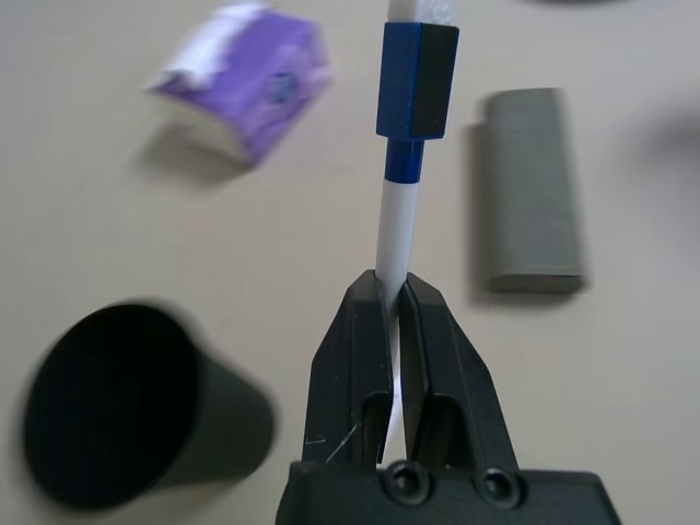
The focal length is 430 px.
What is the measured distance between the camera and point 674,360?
25.0cm

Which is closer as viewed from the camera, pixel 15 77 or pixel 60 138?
pixel 60 138

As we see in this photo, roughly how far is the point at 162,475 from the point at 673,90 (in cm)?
42.8

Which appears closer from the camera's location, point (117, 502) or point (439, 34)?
point (439, 34)

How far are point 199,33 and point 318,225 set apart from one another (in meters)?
0.179

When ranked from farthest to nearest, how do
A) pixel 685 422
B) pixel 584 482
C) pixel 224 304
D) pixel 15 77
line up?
pixel 15 77, pixel 224 304, pixel 685 422, pixel 584 482

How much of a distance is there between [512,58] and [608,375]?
0.922 ft

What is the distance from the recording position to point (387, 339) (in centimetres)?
9.4

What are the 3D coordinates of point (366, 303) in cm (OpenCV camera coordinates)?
(0.4, 0.9, 10.6)

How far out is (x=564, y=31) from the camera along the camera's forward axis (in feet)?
1.258

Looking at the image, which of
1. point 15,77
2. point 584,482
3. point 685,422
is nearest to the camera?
point 584,482

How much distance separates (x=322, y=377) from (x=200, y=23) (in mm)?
526

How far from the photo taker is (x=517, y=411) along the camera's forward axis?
25.1 cm

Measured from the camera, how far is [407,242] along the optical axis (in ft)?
0.370

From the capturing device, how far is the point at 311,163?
36.4 cm

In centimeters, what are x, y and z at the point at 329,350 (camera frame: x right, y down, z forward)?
(-0.4, 1.8, 9.4)

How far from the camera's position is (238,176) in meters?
0.370

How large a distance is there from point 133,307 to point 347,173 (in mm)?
213

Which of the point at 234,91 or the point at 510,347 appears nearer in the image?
the point at 510,347

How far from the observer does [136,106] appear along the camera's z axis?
17.34 inches

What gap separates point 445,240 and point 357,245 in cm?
6.5

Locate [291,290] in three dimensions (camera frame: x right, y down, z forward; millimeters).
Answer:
(-43, 17, 312)

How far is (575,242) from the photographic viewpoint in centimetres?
26.5
